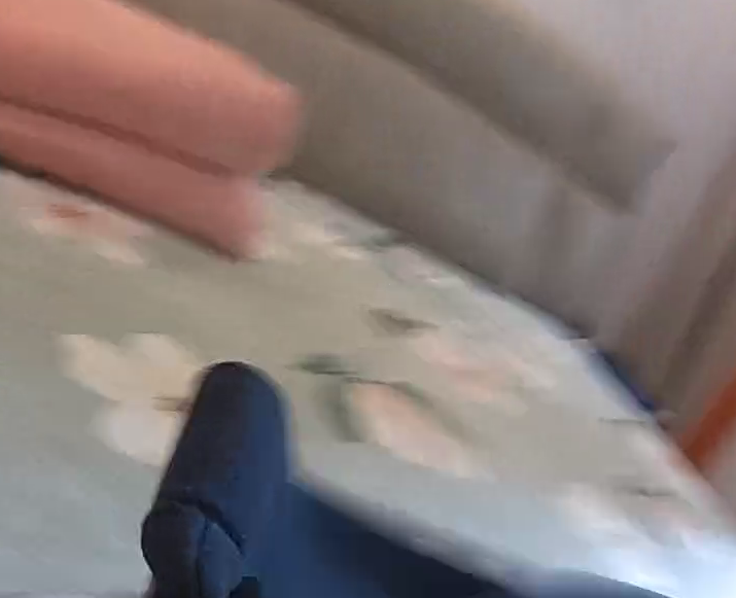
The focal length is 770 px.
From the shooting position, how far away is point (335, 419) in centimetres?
75.0

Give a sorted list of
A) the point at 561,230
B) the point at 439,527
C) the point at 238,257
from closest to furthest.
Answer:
the point at 439,527 < the point at 238,257 < the point at 561,230

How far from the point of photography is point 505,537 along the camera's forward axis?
743 mm

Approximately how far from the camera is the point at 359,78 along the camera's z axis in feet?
5.181

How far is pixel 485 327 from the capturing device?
150.8cm

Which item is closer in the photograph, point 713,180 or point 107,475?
point 107,475

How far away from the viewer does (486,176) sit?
178.9 centimetres

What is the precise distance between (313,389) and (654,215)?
1.832 metres

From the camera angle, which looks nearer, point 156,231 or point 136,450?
point 136,450

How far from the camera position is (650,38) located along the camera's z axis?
2.041m

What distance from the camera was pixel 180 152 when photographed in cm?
94.2

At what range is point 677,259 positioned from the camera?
7.843 ft

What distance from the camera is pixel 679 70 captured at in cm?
211.5

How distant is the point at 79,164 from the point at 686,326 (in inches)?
77.92

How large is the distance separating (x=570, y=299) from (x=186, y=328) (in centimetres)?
151.9

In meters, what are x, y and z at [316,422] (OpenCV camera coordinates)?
(-0.048, 0.117, 0.719)

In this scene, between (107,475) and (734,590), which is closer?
(107,475)

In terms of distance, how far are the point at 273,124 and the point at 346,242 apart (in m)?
0.502

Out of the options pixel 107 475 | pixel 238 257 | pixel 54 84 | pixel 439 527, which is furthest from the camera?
pixel 238 257

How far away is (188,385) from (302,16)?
1081mm

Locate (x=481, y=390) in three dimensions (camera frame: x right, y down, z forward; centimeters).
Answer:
(17.1, 13.3, 113.0)

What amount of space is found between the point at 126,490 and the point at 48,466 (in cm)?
5.4

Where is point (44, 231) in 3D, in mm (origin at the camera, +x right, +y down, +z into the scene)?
(-330, -77, 738)
